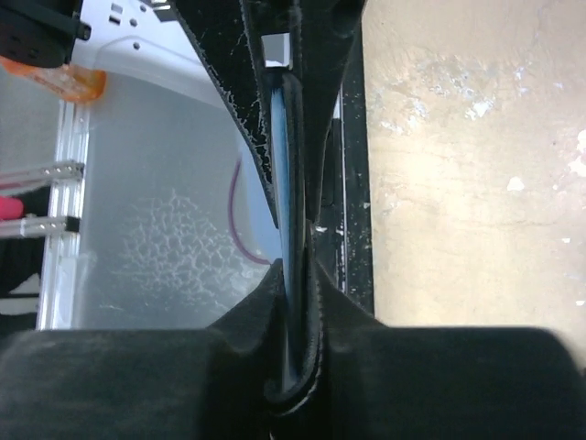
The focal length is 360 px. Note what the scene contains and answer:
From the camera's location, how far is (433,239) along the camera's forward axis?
1.524 ft

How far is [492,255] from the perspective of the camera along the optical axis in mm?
438

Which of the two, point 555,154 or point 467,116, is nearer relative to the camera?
point 555,154

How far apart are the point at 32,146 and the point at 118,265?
1.878m

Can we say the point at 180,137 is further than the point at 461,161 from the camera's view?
Yes

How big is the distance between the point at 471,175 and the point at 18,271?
1.114 metres

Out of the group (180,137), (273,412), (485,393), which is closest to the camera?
(485,393)

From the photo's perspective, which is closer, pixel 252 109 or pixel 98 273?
pixel 252 109

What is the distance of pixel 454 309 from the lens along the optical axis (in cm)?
44.3

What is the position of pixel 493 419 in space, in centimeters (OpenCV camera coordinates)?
(1.6, 1.6, 3.0)

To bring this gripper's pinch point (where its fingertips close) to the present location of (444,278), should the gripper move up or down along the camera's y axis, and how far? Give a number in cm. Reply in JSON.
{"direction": "down", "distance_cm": 5.2}

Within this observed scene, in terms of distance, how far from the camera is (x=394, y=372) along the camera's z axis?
0.032 m

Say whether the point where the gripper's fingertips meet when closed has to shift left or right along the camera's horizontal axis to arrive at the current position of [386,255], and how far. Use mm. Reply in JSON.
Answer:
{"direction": "right", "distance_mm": 119}

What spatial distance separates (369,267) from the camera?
0.490m

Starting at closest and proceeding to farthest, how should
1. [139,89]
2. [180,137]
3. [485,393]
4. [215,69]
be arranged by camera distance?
[485,393] < [215,69] < [180,137] < [139,89]

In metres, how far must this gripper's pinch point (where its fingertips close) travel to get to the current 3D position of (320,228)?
0.367

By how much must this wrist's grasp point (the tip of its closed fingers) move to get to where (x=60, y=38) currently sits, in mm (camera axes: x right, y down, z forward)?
(-185, -161, 128)

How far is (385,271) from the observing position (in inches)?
18.86

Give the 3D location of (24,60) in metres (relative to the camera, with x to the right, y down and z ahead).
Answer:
(-0.221, -0.132, 0.286)

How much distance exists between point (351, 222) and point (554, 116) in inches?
11.12

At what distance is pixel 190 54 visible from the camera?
0.327m

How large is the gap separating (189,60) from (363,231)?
0.303 m

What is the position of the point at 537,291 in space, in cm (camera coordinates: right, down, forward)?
(27.9, 7.7, 41.6)

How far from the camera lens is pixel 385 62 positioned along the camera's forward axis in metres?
0.523

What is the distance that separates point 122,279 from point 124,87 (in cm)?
36.6

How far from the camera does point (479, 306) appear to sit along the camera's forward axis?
0.434 meters

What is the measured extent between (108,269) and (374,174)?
0.489 meters
